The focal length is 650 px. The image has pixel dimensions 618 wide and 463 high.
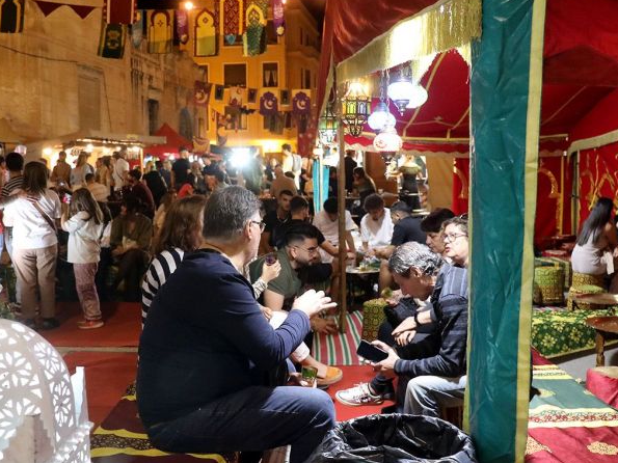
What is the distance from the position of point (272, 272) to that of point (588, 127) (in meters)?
8.60

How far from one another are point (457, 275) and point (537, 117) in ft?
4.86

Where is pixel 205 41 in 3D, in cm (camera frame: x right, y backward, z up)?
(-199, -1263, 365)

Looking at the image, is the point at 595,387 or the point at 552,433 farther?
the point at 595,387

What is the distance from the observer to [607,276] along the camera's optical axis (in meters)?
7.46

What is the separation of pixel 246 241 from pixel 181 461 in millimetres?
1069

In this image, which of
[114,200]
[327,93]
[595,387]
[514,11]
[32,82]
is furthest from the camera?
[32,82]

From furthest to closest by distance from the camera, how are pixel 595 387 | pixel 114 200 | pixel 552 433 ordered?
pixel 114 200 → pixel 595 387 → pixel 552 433

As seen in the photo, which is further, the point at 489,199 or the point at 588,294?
the point at 588,294

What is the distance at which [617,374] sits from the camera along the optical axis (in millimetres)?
4410

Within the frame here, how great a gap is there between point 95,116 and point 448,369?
67.3ft

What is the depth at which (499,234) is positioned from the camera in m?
2.56

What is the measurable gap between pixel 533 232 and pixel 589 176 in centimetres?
915

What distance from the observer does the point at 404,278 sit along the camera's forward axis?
4224 millimetres

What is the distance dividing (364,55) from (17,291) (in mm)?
5483

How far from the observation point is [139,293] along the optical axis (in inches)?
364

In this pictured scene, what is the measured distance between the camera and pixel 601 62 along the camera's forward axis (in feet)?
10.1

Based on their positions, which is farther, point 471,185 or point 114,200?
point 114,200

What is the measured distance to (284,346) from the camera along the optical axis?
9.82ft

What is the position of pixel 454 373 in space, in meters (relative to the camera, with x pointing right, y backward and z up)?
(0.84, -3.75, -0.82)

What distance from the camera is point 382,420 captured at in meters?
2.88

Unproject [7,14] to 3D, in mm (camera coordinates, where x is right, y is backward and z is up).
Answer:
(-5136, -11277, 3709)

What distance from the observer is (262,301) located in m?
5.69
